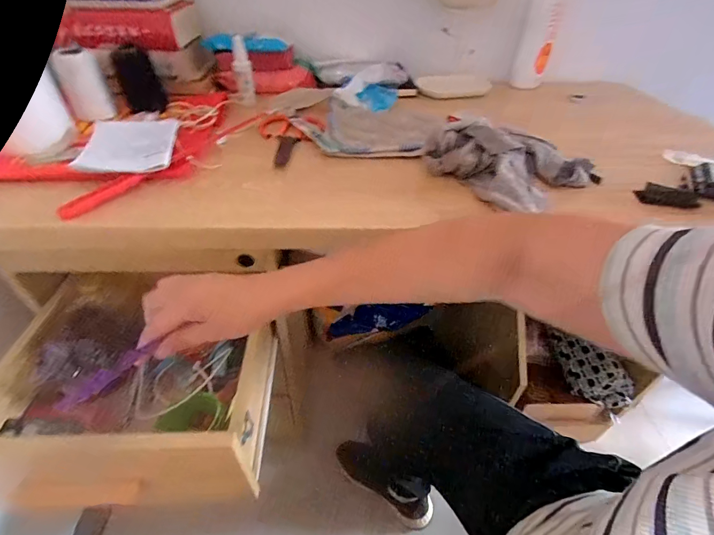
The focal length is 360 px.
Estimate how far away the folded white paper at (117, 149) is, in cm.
50.1
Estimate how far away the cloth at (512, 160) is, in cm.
48.1
